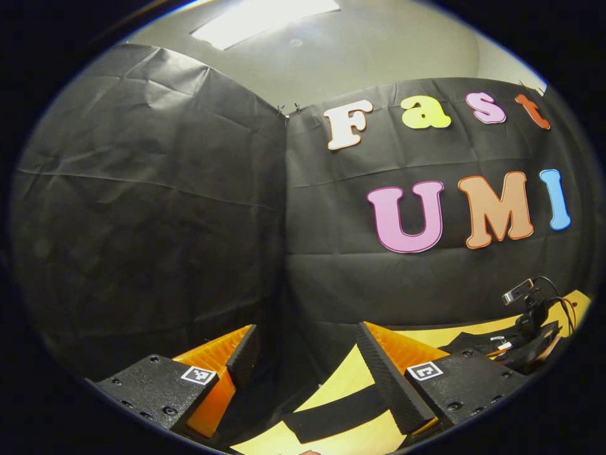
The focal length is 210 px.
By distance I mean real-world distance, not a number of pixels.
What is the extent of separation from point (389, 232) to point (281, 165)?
653 millimetres

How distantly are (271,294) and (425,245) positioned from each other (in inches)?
25.45

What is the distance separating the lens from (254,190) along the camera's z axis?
29.97 inches

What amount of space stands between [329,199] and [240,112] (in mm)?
608

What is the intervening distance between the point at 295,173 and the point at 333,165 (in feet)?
0.736

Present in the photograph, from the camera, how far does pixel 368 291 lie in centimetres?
74.3

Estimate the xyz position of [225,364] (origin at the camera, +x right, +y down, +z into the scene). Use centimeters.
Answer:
(-4.4, 8.6, 8.1)

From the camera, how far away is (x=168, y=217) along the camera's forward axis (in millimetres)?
411

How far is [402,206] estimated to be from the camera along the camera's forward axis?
719mm

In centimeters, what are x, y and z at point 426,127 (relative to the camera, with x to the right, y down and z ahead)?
(54.7, -50.7, 66.3)

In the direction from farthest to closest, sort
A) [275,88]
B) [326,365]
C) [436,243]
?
[275,88] → [326,365] → [436,243]

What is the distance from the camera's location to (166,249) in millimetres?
393

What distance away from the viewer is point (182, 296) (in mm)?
406

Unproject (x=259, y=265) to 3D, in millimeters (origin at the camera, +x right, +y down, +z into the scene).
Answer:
(-166, 164, 731)

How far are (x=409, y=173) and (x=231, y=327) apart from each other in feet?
3.014

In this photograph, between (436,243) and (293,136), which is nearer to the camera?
(436,243)

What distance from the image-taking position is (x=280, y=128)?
3.411 feet

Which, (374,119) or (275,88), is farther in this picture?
(275,88)

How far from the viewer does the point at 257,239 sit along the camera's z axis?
74.4 centimetres

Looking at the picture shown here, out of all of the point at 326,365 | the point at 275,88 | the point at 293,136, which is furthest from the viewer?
the point at 275,88

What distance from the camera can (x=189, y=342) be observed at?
1.227 ft

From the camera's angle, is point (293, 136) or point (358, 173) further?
point (293, 136)

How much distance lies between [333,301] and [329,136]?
92.6 cm
